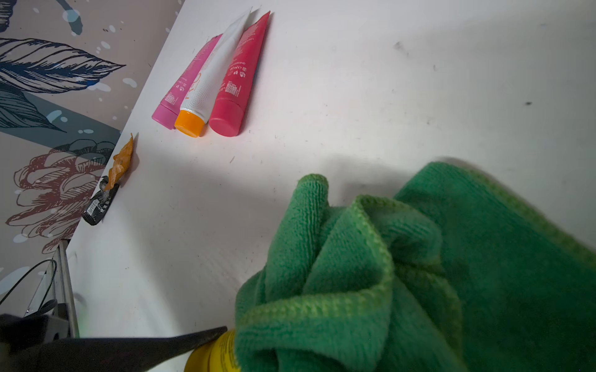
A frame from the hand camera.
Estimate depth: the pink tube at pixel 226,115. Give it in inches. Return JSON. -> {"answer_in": 6.6}
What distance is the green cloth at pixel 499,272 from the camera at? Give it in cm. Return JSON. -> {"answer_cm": 6.8}
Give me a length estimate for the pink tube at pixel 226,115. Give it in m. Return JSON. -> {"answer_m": 0.104}
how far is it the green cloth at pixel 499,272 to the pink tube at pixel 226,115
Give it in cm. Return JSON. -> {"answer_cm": 17.7}
